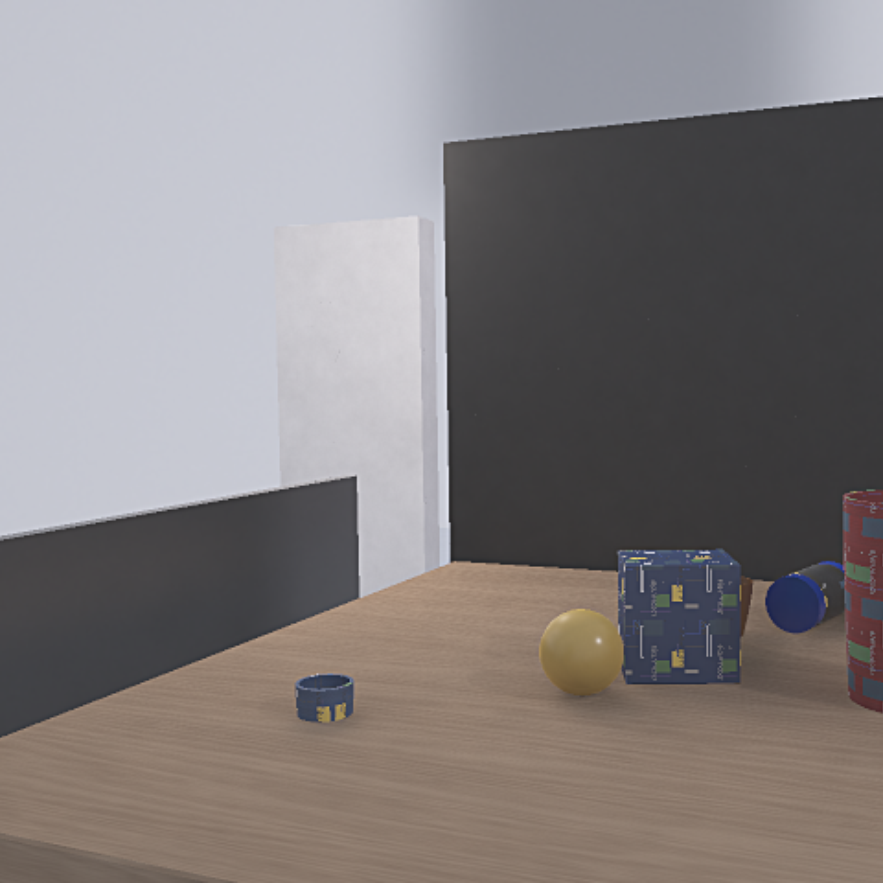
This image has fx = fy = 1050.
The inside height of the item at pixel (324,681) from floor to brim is 2.0 centimeters.
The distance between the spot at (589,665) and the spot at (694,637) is 10.4 centimeters.
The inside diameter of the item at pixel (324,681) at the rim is 3.8 centimeters.
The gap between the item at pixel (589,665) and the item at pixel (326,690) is 14.5 centimeters.
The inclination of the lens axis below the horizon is 4 degrees.
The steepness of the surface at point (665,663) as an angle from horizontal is 90 degrees.
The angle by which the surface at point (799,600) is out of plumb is 0 degrees.
